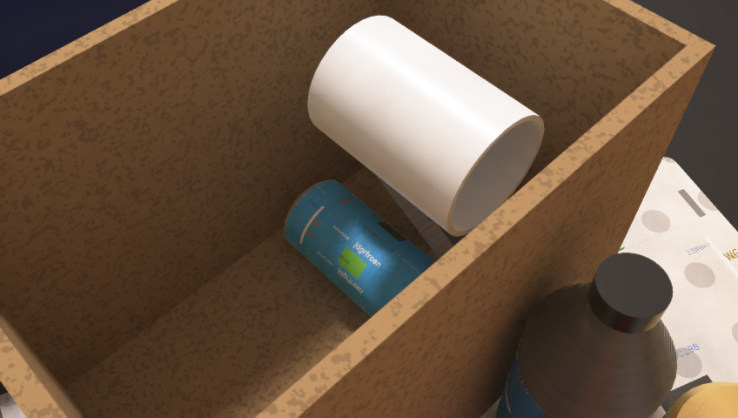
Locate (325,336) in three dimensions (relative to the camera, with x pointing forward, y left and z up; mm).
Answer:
(482, 28, -83)

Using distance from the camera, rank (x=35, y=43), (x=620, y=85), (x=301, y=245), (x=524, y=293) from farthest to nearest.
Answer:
1. (x=35, y=43)
2. (x=301, y=245)
3. (x=620, y=85)
4. (x=524, y=293)

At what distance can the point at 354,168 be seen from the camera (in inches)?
21.99

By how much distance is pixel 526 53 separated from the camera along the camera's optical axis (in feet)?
1.32

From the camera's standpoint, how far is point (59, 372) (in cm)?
44.8

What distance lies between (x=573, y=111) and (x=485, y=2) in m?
0.08

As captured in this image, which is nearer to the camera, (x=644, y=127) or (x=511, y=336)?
(x=644, y=127)

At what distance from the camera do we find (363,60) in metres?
0.34

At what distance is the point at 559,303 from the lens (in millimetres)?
332

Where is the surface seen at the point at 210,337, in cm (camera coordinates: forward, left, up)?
(48.2, 10.3, -8.3)

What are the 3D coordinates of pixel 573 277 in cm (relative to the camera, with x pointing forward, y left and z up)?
(40.3, -11.1, -3.7)

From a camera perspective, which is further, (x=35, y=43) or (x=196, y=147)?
(x=35, y=43)

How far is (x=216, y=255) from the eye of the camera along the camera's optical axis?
0.49 meters

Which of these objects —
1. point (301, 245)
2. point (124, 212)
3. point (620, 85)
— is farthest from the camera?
point (301, 245)

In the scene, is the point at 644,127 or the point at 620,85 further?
the point at 620,85

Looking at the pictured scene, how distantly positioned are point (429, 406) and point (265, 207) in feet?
0.69

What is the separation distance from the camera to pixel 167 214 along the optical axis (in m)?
0.43

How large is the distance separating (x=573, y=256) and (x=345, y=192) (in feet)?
0.57

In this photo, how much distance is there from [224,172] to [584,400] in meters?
0.24

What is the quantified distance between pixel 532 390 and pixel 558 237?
0.238 feet

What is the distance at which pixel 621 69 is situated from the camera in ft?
1.18

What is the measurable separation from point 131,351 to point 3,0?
38.4cm

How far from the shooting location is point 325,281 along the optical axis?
0.51 m
